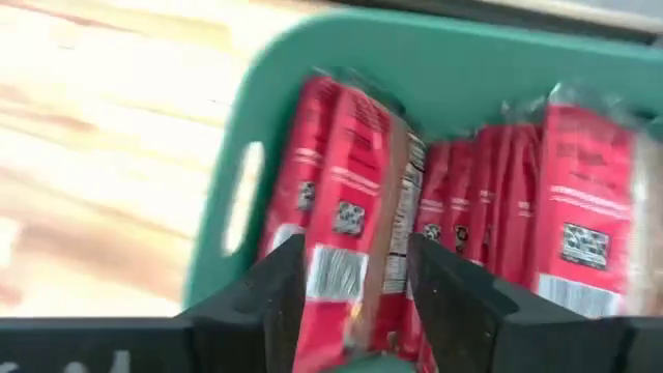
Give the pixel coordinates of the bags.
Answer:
(347, 176)

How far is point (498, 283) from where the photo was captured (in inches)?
2.80

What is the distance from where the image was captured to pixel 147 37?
327 millimetres

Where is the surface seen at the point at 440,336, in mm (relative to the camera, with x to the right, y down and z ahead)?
(27, 37, 83)

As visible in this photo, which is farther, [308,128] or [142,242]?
[142,242]

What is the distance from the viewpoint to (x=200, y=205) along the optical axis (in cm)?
28.8

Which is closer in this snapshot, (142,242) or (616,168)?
(616,168)

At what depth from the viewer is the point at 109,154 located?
304 millimetres

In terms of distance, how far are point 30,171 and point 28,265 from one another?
0.282ft

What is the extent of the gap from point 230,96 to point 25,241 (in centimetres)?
22.1

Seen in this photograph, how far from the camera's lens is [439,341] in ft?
0.27

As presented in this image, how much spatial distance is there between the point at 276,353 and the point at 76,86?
370 mm

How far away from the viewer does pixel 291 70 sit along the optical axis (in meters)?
0.19

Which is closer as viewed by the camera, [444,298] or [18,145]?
[444,298]

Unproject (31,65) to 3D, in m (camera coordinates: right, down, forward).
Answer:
(-0.295, -0.121, 0.330)

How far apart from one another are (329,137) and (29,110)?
319mm

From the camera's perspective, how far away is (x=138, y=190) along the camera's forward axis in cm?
29.5

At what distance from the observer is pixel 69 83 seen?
12.70 inches
